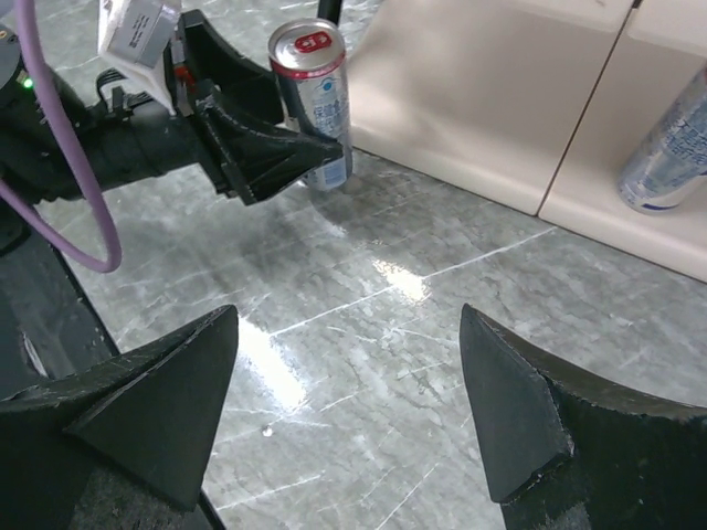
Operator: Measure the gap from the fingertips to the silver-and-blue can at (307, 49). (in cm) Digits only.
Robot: 21
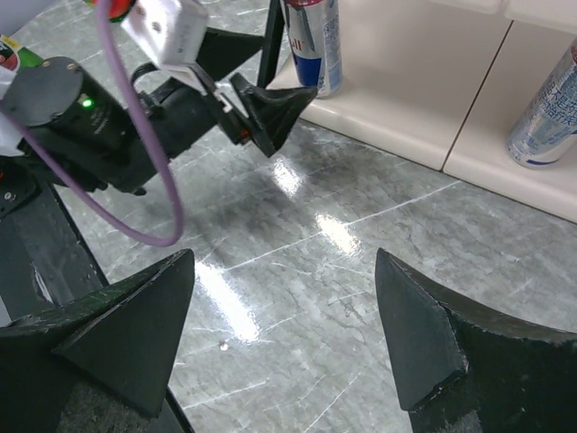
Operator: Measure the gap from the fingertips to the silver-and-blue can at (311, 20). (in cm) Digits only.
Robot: 26
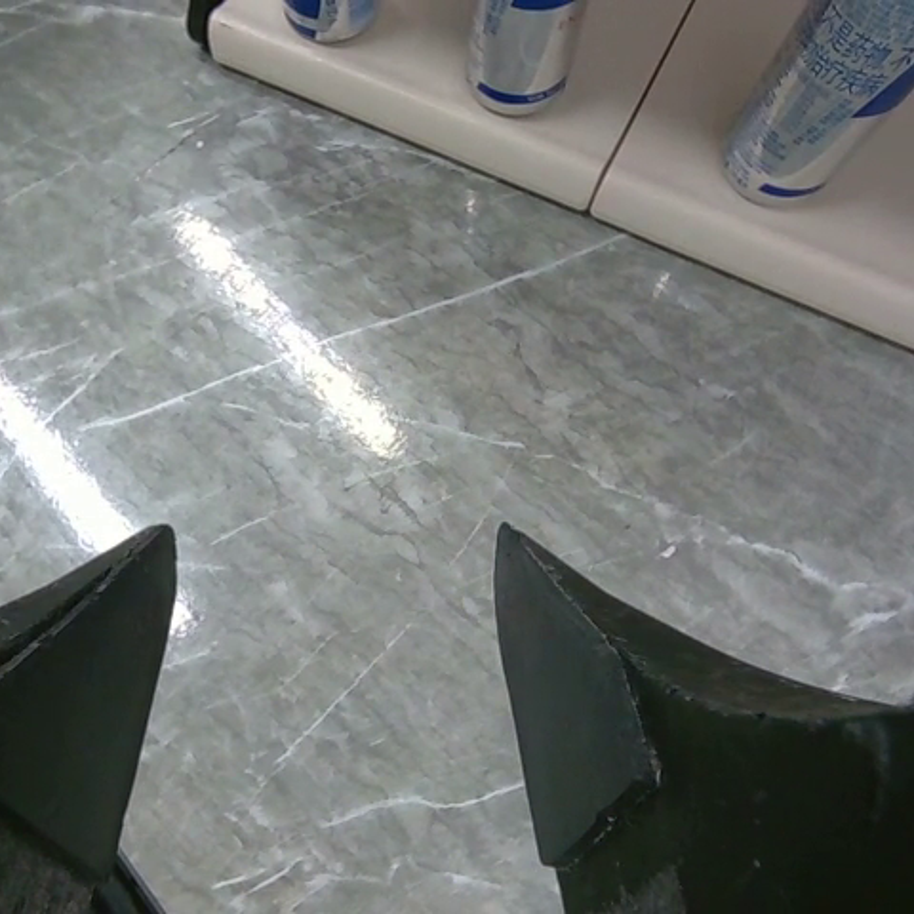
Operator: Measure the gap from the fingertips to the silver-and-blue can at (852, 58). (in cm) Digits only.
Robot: 28
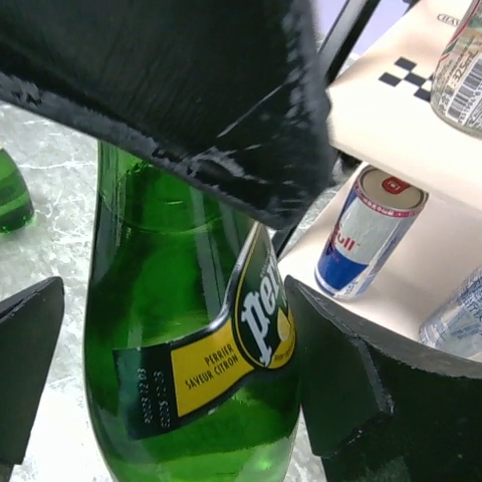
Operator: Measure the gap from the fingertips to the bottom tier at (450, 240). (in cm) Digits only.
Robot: 40
